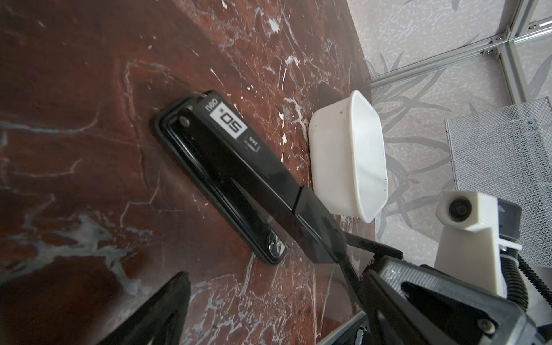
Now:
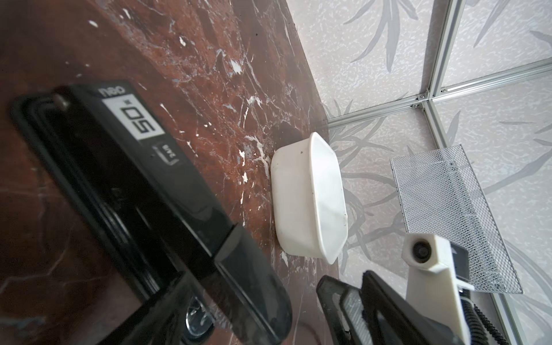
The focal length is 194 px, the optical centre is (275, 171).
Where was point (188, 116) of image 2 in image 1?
[233, 80]
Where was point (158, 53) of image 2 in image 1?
[205, 18]
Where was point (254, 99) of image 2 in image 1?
[292, 59]
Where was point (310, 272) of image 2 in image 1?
[346, 232]
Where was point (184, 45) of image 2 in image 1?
[226, 7]
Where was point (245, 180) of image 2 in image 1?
[284, 141]
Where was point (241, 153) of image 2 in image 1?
[281, 115]
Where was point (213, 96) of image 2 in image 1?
[253, 58]
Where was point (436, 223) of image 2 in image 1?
[497, 192]
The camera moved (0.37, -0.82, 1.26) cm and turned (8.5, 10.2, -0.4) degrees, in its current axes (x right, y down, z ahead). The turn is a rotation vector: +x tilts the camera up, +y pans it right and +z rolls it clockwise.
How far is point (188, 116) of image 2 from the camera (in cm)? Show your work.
Match in image 1: (233, 80)
Lens distortion: small
With the camera's turn undone = (233, 80) rotated by (-8.5, -10.2, 0.4) degrees = (199, 109)
Disparity in x = 199 - 188 = 11 px
Pixels from centre = 199 - 275 = -76 px
Depth = (focal length * move right - pixels from centre * move ahead) / disparity = (194 * 0.37 - (-76) * 1.26) / 11 = (71.78 - (-95.76)) / 11 = 167.54 / 11 = 15.2 cm
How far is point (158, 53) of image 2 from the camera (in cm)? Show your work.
Match in image 1: (205, 18)
Lens distortion: small, but non-square pixels can throw off triangulation
Depth ≈ 14.0 cm
